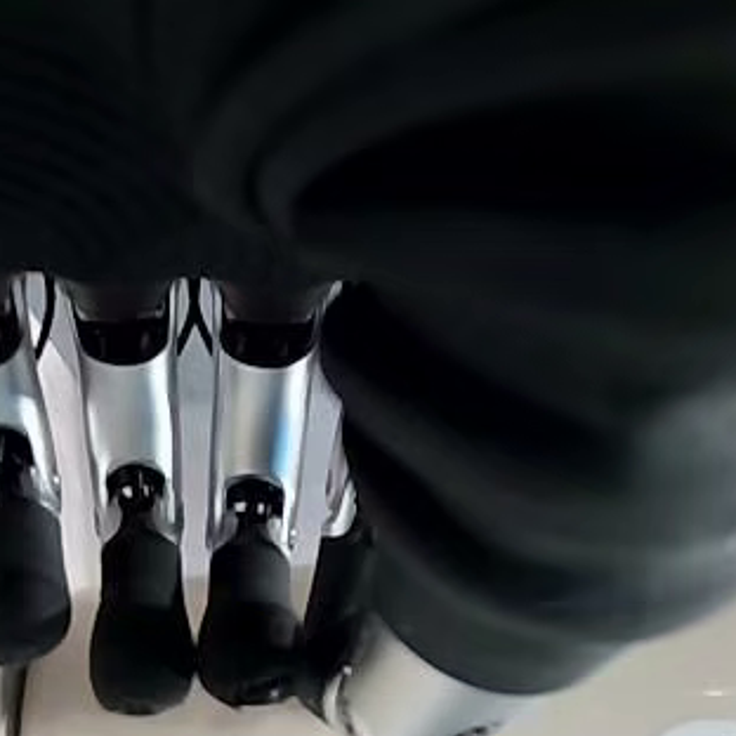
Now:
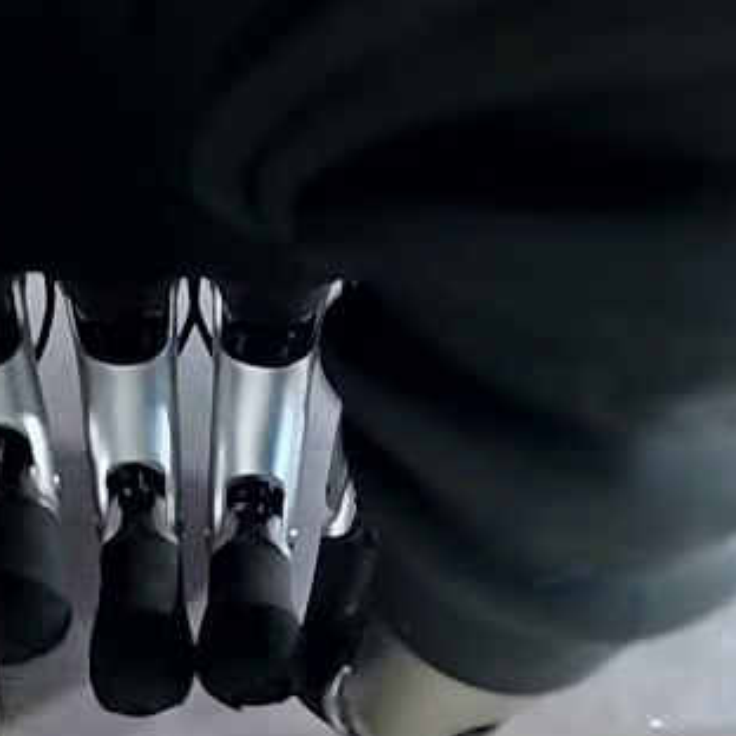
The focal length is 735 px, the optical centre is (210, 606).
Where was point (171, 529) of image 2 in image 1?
on the gripper
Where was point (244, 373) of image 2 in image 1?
on the gripper
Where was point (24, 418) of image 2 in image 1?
on the gripper
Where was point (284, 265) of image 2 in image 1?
on the gripper
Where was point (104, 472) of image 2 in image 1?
on the gripper
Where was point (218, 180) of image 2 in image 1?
on the gripper
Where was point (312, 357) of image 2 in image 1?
on the gripper
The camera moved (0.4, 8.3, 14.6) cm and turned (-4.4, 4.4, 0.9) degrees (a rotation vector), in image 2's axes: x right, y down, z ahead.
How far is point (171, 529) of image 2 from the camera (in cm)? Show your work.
Match in image 1: it moves with the camera, so can't triangulate
Depth by eye ≈ 14.8 cm
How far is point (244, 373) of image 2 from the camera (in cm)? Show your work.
Match in image 1: it moves with the camera, so can't triangulate
Depth by eye ≈ 12.2 cm
